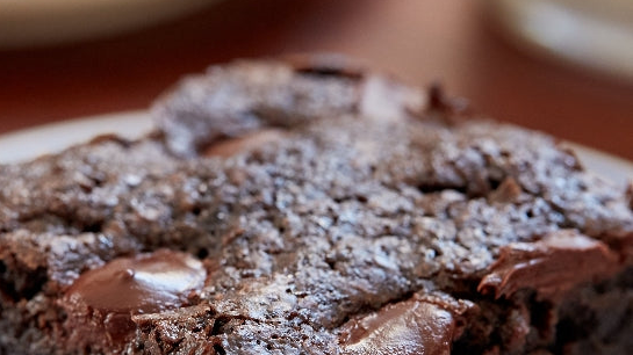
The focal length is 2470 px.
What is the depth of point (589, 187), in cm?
27.0
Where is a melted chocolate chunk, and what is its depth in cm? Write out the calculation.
Pixel: (549, 266)
Endpoints: (482, 279), (614, 254)
Size in pixels = √((614 − 482)² + (279 − 254)²) = 134 px
True size ≈ 1.4 cm
Distance = focal length × true size / size in pixels = 2470 × 1.4 / 134 = 25.8 cm
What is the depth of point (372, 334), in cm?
24.5
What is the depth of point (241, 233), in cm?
26.0
